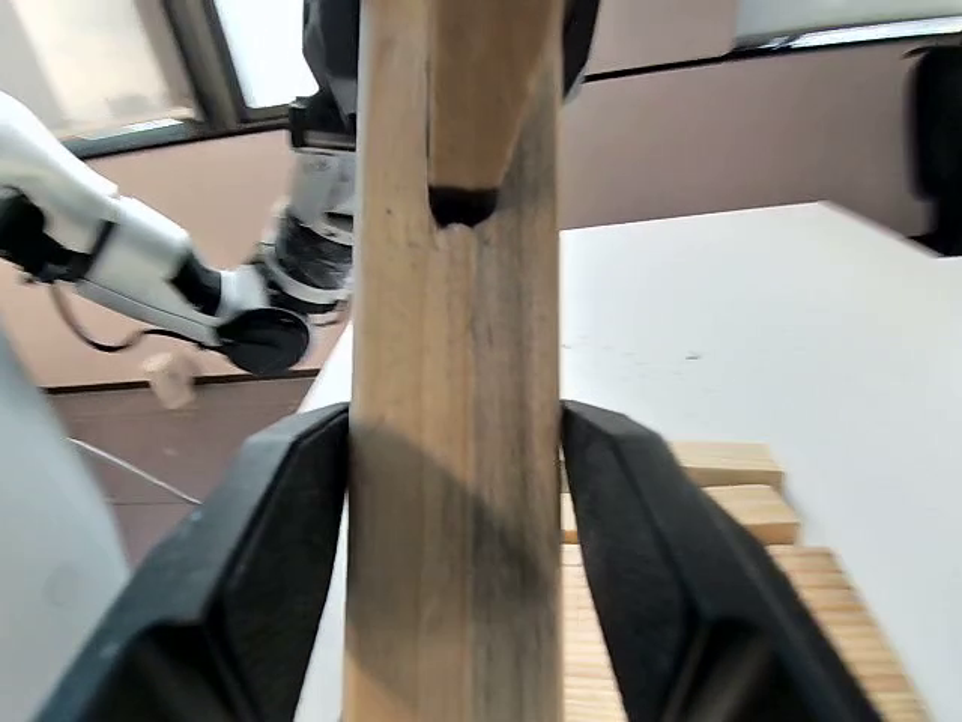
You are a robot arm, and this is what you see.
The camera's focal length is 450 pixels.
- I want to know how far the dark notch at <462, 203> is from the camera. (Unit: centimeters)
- Approx. 9.0 centimeters.
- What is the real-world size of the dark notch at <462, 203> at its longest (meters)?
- Approx. 0.013 meters.
